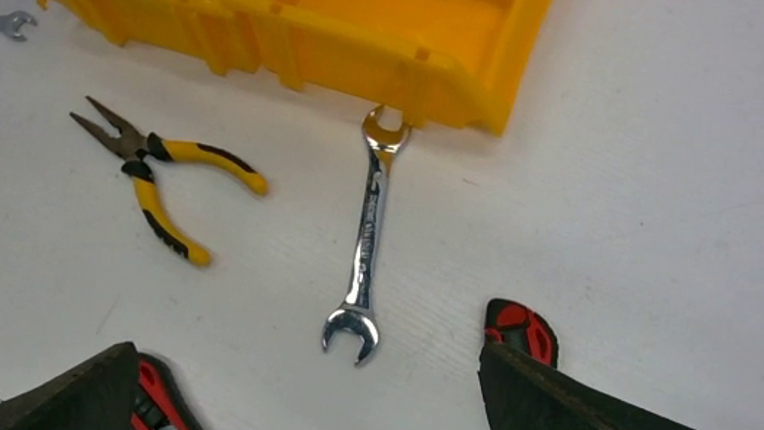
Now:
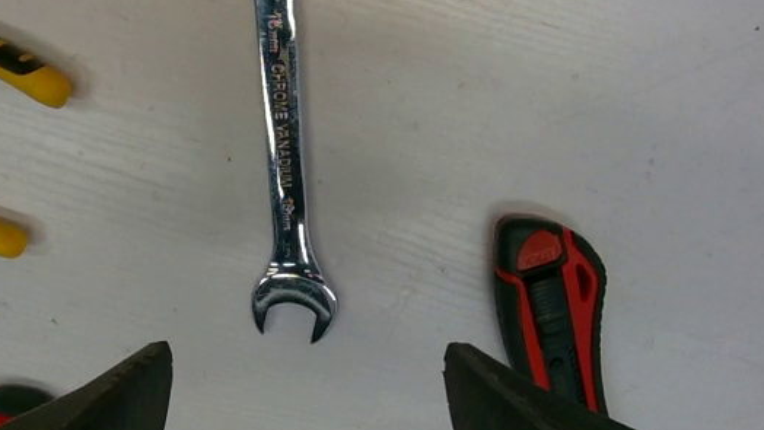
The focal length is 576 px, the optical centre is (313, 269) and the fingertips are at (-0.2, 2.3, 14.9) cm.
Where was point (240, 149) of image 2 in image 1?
[342, 237]
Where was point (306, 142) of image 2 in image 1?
[379, 239]
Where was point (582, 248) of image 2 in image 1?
[540, 321]
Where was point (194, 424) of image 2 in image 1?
[255, 421]
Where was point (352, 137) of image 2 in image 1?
[405, 241]
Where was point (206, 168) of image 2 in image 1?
[320, 244]
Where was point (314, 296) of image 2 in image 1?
[365, 328]
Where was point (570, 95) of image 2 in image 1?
[534, 241]
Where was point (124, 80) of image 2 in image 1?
[292, 194]
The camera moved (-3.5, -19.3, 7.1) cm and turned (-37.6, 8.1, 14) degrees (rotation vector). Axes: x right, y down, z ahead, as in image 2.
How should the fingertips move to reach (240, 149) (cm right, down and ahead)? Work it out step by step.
Same point in image 1: (342, 237)
Lens distortion: small
Without the rotation = (342, 237) rotated by (37.6, -8.1, -14) degrees = (184, -222)
Disparity in y = -222 - 149 = -371 px
Pixels from centre = -222 - 269 = -491 px
Depth = (focal length × move down - pixels from centre × move ahead) / disparity = (576 × (-19.3) - (-491) × 7.1) / (-371) = (-11116.8 - (-3486.1)) / (-371) = -7630.7 / (-371) = 20.6 cm
Right of the camera = (x - centre x) × depth / focal length = (240 - 313) × 20.6 / 576 = -2.6 cm
Down from the camera = (y - centre y) × depth / focal length = (149 - 269) × 20.6 / 576 = -4.3 cm
From the fingertips = (right, down, depth) - fingertips = (-2.6, -4.3, 20.6) - (-0.2, 2.3, 14.9) = (-2.4, -6.6, 5.7) cm
Is that point where the fingertips would close? no
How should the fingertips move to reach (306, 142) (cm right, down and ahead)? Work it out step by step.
Same point in image 1: (379, 239)
Lens distortion: small
Without the rotation = (379, 239) rotated by (37.6, -8.1, -14) degrees = (233, -229)
Disparity in y = -229 - 142 = -371 px
Pixels from centre = -229 - 269 = -498 px
Depth = (focal length × move down - pixels from centre × move ahead) / disparity = (576 × (-19.3) - (-498) × 7.1) / (-371) = (-11116.8 - (-3535.8)) / (-371) = -7581 / (-371) = 20.4 cm
Right of the camera = (x - centre x) × depth / focal length = (306 - 313) × 20.4 / 576 = -0.2 cm
Down from the camera = (y - centre y) × depth / focal length = (142 - 269) × 20.4 / 576 = -4.5 cm
From the fingertips = (right, down, depth) - fingertips = (-0.2, -4.5, 20.4) - (-0.2, 2.3, 14.9) = (0.0, -6.8, 5.5) cm
Is that point where the fingertips would close? no
